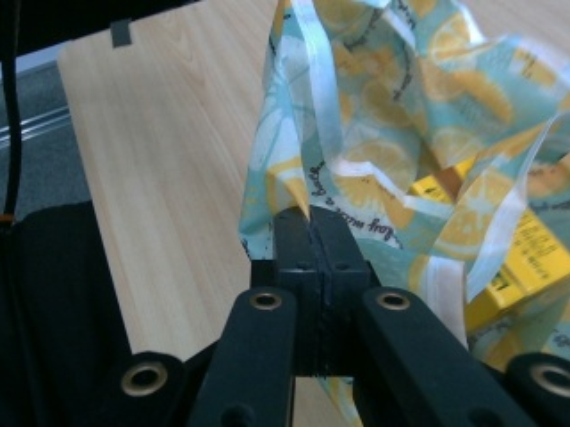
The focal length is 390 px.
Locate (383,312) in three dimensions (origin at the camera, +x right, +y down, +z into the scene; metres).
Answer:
(0.017, 0.017, 0.069)

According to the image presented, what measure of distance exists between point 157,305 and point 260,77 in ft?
0.772

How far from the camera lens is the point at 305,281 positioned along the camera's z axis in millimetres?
79

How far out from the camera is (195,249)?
0.280m

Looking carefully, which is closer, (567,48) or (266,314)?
(266,314)

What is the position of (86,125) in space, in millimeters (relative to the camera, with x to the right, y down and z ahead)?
(-183, -81, 348)

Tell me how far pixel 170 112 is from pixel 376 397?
13.26 inches

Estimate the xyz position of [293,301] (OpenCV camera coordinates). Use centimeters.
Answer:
(0.1, 1.6, 7.1)

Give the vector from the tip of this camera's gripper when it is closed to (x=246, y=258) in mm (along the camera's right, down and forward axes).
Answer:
(-32, 26, 163)

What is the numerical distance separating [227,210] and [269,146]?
17.8 cm

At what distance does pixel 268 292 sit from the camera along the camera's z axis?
0.242 feet

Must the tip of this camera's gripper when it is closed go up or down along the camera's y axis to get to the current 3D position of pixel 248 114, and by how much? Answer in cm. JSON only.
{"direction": "up", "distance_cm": 9.6}

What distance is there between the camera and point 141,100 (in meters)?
0.363

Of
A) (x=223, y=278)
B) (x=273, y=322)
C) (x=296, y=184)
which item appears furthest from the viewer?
(x=223, y=278)

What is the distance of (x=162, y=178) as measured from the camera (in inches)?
12.36

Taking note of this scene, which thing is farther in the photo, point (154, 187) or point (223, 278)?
point (154, 187)

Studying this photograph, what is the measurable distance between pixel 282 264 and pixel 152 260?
218 mm

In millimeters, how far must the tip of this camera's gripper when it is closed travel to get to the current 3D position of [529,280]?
101

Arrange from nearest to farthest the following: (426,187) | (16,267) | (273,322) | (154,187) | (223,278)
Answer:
(273,322) < (426,187) < (223,278) < (154,187) < (16,267)

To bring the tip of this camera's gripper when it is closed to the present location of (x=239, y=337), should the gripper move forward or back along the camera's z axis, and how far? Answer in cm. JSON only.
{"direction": "back", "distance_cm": 5.1}

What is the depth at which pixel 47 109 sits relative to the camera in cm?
116.3

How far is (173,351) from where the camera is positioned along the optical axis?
24.4 centimetres

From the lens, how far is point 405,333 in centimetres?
6.3

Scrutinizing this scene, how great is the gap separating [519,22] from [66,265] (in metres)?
0.516

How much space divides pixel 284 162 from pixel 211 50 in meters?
0.328

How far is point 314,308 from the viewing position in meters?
0.080
